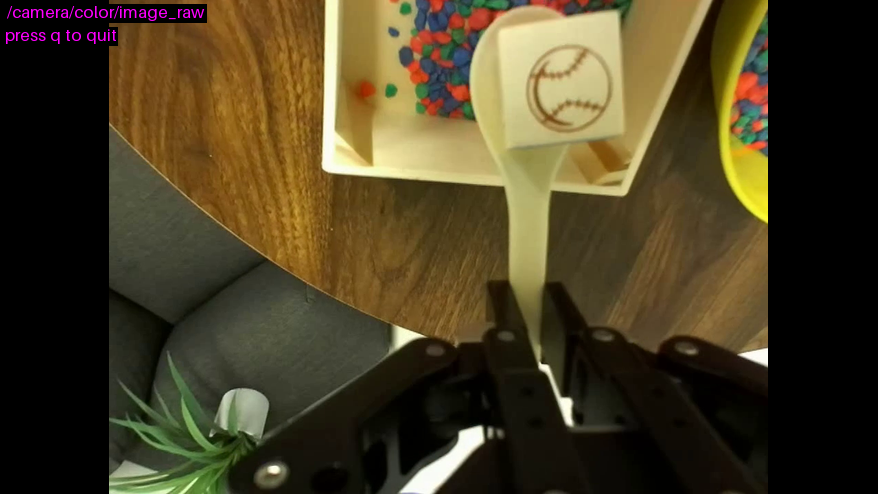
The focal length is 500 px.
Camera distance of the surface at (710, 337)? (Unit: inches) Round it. From the lens, the surface at (710, 337) is about 16 inches away.
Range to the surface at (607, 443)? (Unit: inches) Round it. From the viewpoint of this photo, the surface at (607, 443) is 4 inches away.
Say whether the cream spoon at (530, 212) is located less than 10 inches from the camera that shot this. yep
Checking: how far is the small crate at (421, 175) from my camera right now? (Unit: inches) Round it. Judging by eye, the small crate at (421, 175) is 8 inches from the camera.
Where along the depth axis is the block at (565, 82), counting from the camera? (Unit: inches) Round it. The z-distance from the camera to the block at (565, 82) is 5 inches.
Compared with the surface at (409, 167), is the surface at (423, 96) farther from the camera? yep
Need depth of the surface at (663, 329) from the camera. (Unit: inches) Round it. From the lens, the surface at (663, 329) is about 15 inches away.
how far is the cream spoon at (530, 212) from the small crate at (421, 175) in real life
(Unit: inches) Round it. Going straight from the small crate at (421, 175) to the cream spoon at (530, 212) covers 3 inches.
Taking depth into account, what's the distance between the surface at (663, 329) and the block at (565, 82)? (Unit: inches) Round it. distance from the surface at (663, 329) to the block at (565, 82) is roughly 13 inches
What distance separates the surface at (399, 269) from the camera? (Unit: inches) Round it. Measured from the camera, the surface at (399, 269) is 13 inches away.
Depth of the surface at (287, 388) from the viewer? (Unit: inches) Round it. The distance between the lens and the surface at (287, 388) is 44 inches.
